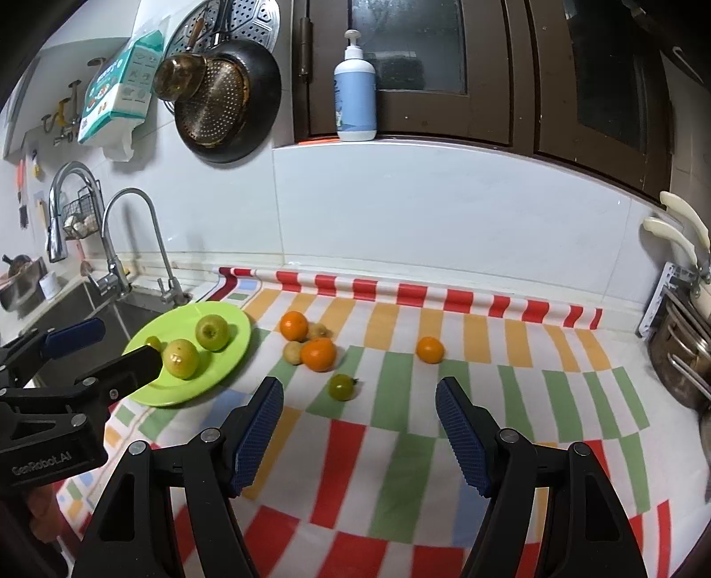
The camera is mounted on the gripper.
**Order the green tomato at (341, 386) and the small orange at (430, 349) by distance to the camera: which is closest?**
green tomato

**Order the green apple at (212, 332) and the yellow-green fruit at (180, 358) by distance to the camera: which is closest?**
yellow-green fruit

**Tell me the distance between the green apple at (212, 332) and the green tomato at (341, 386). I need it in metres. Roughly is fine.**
0.19

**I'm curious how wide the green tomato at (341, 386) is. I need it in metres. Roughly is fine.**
0.03

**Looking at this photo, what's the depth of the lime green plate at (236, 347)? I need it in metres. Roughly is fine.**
0.33

